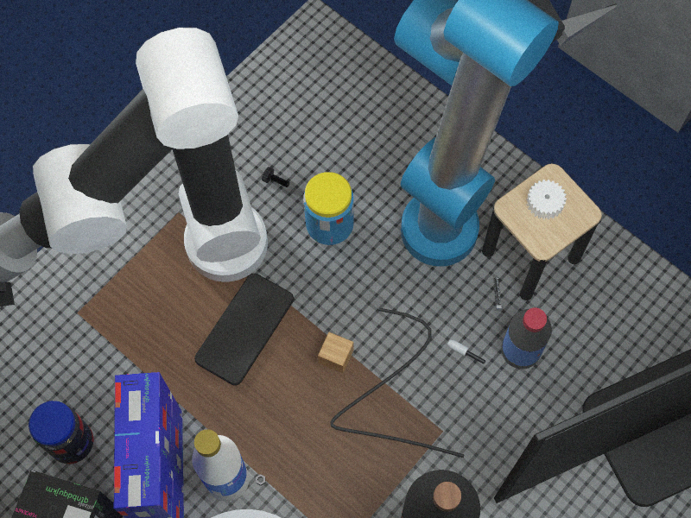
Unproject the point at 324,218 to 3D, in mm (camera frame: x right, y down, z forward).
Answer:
(-30, -57, 1585)

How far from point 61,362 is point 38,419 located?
0.535ft

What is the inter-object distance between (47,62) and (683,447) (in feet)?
6.440

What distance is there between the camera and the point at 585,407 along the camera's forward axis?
156.6 centimetres

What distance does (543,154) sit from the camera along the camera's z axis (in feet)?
9.050

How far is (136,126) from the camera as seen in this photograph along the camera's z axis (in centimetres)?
125.5

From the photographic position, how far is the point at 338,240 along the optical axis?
65.21 inches

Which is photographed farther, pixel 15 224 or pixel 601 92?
pixel 601 92

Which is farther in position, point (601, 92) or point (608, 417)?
point (601, 92)

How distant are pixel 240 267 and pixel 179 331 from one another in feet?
0.424

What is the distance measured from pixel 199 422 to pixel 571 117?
1.558 metres

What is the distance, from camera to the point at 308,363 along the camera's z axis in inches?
63.15

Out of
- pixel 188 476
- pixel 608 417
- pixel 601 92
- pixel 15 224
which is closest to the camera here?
pixel 608 417

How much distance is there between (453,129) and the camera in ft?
4.533

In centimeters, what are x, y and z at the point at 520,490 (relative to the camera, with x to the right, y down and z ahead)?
(22.4, 29.6, 143.2)

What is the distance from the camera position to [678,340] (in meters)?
1.612

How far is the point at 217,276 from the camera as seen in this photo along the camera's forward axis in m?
1.631

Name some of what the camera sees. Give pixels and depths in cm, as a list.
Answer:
- box (147, 448): 135.7 cm
- bolt (273, 177): 169.9 cm
